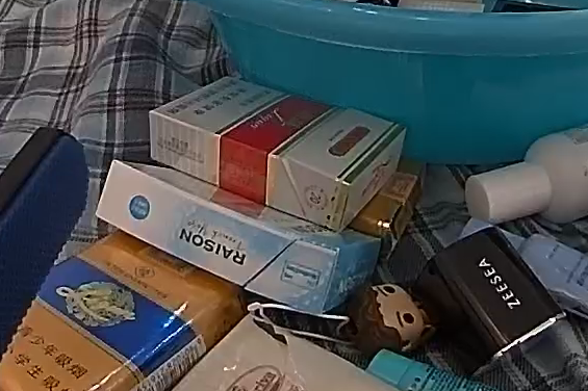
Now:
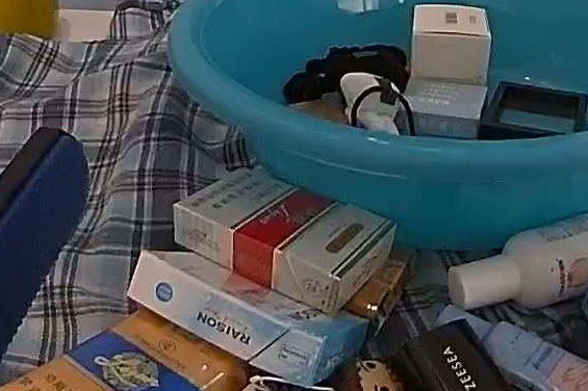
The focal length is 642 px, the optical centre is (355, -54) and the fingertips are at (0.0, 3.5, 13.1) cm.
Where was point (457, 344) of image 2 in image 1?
[492, 256]
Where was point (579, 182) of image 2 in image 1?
out of view
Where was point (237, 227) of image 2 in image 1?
[224, 132]
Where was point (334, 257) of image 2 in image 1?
[340, 160]
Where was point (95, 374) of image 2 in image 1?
[57, 308]
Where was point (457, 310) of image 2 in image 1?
[483, 223]
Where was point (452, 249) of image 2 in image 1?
[464, 162]
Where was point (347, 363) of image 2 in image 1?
[360, 288]
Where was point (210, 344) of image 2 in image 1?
[197, 268]
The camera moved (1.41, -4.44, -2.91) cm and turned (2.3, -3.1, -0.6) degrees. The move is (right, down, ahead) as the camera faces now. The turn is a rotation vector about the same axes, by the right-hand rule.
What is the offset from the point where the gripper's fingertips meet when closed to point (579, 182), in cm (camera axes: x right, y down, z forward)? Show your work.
In image 1: out of view, so can't triangulate
Estimated depth ≈ 27.0 cm
Right of the camera ≈ 10.4 cm
Down from the camera ≈ 10.9 cm
Offset = (right, down, depth) - fingertips = (10.4, 10.9, 27.0) - (0.0, 3.5, 13.1) = (10.4, 7.4, 13.9) cm
Between the fingers? no
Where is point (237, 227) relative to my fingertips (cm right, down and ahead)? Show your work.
In image 1: (224, 132)
Lens distortion: too large to triangulate
Estimated depth ≈ 25.9 cm
Right of the camera ≈ -5.1 cm
Down from the camera ≈ 12.3 cm
Offset = (right, down, depth) - fingertips = (-5.1, 12.3, 25.9) - (0.0, 3.5, 13.1) = (-5.1, 8.8, 12.8) cm
Between the fingers? no
